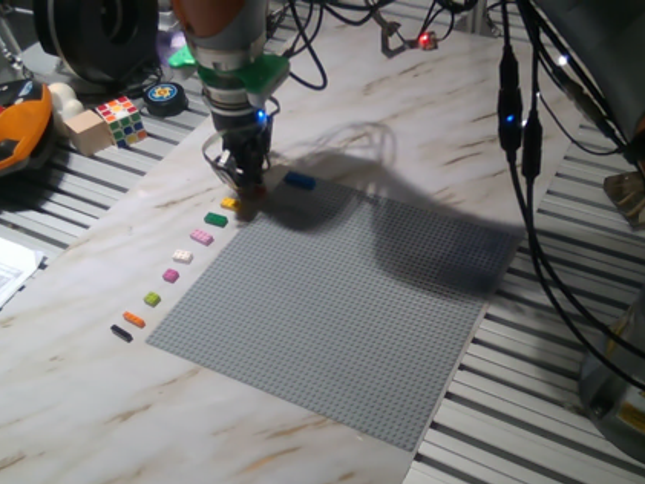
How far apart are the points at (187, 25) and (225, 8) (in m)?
0.062
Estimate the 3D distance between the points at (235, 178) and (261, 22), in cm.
24.3
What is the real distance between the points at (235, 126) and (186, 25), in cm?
16.3
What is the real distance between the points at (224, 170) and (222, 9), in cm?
25.1
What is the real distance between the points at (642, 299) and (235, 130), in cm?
58.0
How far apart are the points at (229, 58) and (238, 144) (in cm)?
15.7
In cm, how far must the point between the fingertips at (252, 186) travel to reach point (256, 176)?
1.8
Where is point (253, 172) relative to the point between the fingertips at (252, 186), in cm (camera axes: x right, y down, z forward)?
0.2, -2.2, 0.1
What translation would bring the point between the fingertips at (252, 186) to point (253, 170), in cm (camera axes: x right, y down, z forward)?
0.3, -2.4, -0.2
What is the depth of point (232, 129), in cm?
97.5
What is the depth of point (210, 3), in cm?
79.5
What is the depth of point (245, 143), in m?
1.017
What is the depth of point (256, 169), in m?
1.103
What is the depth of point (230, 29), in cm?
83.5
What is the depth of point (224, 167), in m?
0.997
